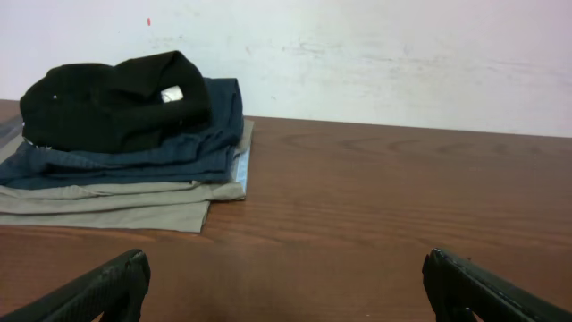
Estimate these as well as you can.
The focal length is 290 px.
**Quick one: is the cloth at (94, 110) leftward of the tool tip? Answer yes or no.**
Yes

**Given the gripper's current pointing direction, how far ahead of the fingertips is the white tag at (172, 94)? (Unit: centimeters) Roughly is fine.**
That'd be 35 cm.

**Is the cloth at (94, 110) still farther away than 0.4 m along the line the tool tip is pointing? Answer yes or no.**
No

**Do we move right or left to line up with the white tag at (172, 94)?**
For the white tag at (172, 94), it's left.

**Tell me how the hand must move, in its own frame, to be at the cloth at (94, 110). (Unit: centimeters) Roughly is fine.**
Move the gripper 24 cm left, 3 cm down and 28 cm forward.

